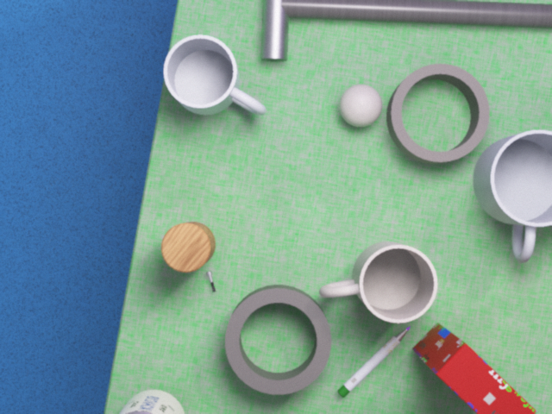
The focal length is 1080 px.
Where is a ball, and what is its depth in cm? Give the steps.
Location: (360, 105)
Opposite edges: (360, 84), (360, 126)
Apparent size = 126 − 84 = 42 px
True size ≈ 4.1 cm
Distance from the camera = focal length × true size ÷ apparent size = 1080 × 4.1 ÷ 42 = 105.4 cm
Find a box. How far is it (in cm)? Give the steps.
Location: (468, 374)
Opposite edges: (458, 396), (488, 365)
Apparent size = √((488 − 458)² + (396 − 365)²) = 43 px
True size ≈ 3.7 cm
Distance from the camera = focal length × true size ÷ apparent size = 1080 × 3.7 ÷ 43 = 92.9 cm
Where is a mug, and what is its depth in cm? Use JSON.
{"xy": [517, 185], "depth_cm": 109.8}
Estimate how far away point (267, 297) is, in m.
1.055
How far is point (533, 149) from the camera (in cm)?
109.8
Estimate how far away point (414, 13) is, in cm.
107.7
